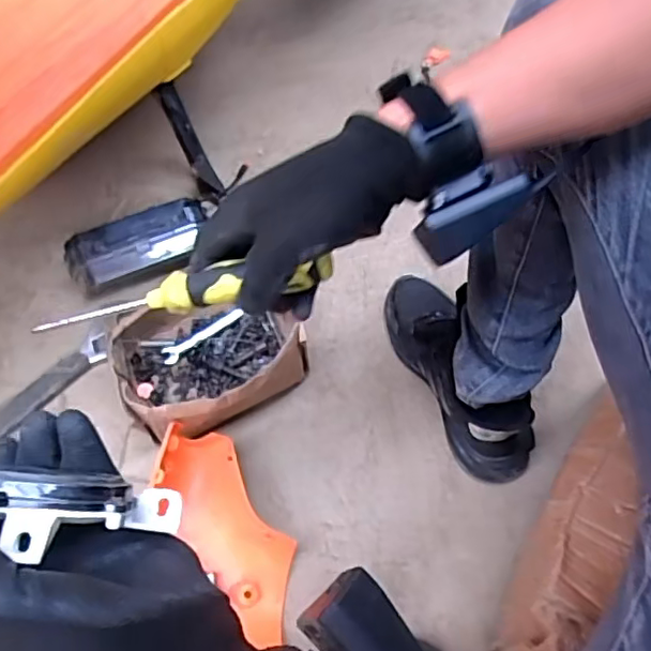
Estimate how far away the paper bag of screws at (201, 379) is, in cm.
72.0
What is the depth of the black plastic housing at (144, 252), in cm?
79.4
